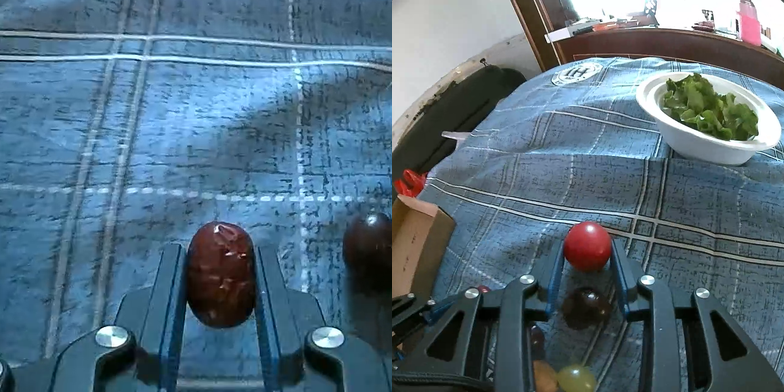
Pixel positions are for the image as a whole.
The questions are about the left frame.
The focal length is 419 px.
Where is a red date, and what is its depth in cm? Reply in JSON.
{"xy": [221, 275], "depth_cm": 10.8}
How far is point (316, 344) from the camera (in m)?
0.075
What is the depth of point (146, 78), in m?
0.187
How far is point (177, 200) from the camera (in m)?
0.156
